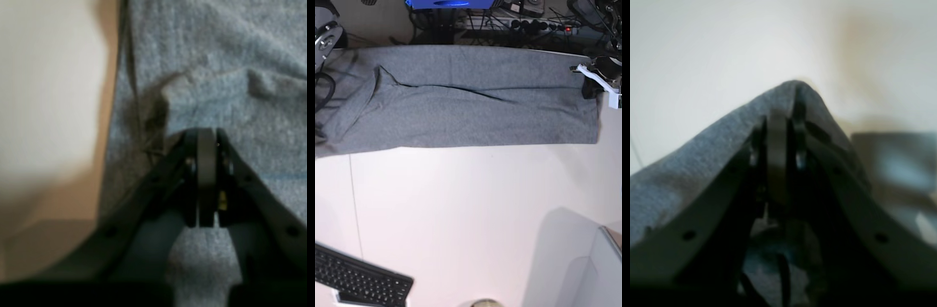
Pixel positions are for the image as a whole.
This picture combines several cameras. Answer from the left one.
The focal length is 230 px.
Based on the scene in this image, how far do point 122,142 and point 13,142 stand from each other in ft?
0.175

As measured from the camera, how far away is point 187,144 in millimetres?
98

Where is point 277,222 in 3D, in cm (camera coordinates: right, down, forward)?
(3.5, 2.0, 6.0)

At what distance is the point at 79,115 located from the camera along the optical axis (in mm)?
129

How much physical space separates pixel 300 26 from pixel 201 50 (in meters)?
0.062

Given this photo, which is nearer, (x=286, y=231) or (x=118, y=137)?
(x=286, y=231)

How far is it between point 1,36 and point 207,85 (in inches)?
4.27

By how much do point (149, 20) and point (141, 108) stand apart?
0.130 ft

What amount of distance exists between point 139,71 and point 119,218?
0.230 feet

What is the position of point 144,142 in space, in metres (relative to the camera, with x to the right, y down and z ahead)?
(-0.004, -0.006, 0.121)

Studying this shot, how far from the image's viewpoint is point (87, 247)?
0.210 feet

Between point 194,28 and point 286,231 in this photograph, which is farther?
point 194,28

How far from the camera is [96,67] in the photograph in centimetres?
12.9

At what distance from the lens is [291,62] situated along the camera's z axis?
0.102 metres

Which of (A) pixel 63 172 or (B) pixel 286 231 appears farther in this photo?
(A) pixel 63 172

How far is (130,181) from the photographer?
12.2 centimetres

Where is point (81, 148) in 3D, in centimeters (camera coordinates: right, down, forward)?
(-3.5, -0.2, 12.8)

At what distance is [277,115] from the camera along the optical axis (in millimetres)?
104

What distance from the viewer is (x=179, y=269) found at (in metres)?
0.114

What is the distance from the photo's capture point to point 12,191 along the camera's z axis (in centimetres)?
13.2

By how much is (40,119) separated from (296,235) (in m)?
0.127
